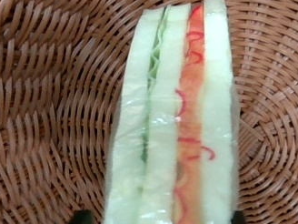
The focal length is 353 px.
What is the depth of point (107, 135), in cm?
22.3
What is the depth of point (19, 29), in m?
0.183
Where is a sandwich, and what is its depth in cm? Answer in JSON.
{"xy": [172, 126], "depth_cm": 14.5}
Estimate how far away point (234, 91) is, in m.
0.162
